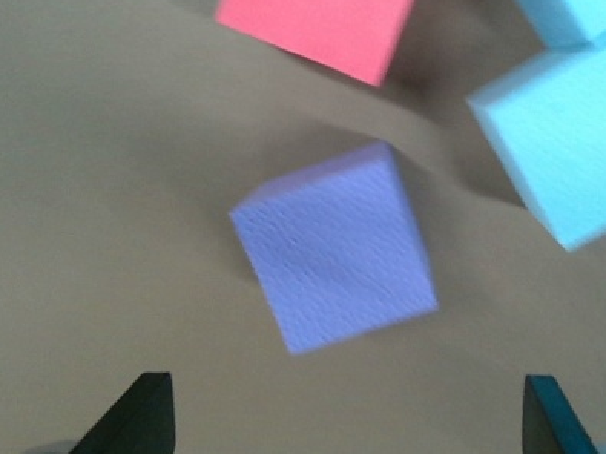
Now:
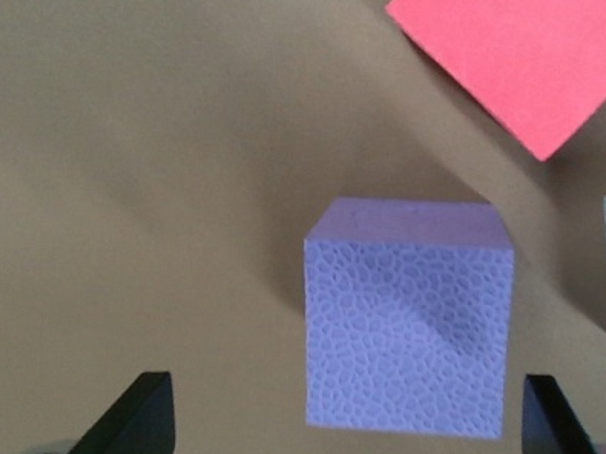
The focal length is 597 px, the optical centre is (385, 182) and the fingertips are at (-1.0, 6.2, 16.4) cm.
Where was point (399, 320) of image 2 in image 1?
[325, 247]
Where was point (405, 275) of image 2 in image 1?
[315, 210]
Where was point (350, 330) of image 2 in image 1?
[291, 268]
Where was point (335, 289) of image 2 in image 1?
[266, 240]
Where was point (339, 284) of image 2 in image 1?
[268, 236]
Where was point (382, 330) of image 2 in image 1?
[315, 259]
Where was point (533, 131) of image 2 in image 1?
[357, 66]
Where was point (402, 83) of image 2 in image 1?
[276, 74]
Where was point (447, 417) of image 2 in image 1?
[390, 305]
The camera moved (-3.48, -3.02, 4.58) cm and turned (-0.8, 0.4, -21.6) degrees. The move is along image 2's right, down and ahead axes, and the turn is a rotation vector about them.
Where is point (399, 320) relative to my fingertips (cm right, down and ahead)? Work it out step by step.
Match in image 1: (325, 247)
Lens distortion: small
Without the rotation = (325, 247) rotated by (0.8, -0.4, 21.6) degrees = (303, 211)
Parallax in y = 211 - 320 = -109 px
Pixels from centre = 211 - 182 = 29 px
Depth = (focal length · move down - pixels from centre · move ahead) / parallax = (597 · (-3.02) - 29 · 4.58) / (-109) = (-1802.94 - 132.82) / (-109) = -1935.76 / (-109) = 17.8 cm
Right of the camera = (x - centre x) · depth / focal length = (399 - 385) · 17.8 / 597 = 0.4 cm
Down from the camera = (y - centre y) · depth / focal length = (320 - 182) · 17.8 / 597 = 4.1 cm
From the fingertips = (right, down, depth) - fingertips = (0.4, 4.1, 17.8) - (-1.0, 6.2, 16.4) = (1.4, -2.1, 1.4) cm
Between the fingers? no
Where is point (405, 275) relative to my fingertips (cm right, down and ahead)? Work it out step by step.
Match in image 1: (315, 210)
Lens distortion: small
Without the rotation = (315, 210) rotated by (0.8, -0.4, 21.6) degrees = (307, 173)
Parallax in y = 173 - 275 = -102 px
Pixels from centre = 173 - 182 = -9 px
Depth = (focal length · move down - pixels from centre · move ahead) / parallax = (597 · (-3.02) - (-9) · 4.58) / (-102) = (-1802.94 - (-41.22)) / (-102) = -1761.72 / (-102) = 17.3 cm
Right of the camera = (x - centre x) · depth / focal length = (405 - 385) · 17.3 / 597 = 0.6 cm
Down from the camera = (y - centre y) · depth / focal length = (275 - 182) · 17.3 / 597 = 2.7 cm
From the fingertips = (right, down, depth) - fingertips = (0.6, 2.7, 17.3) - (-1.0, 6.2, 16.4) = (1.6, -3.5, 0.9) cm
Between the fingers? no
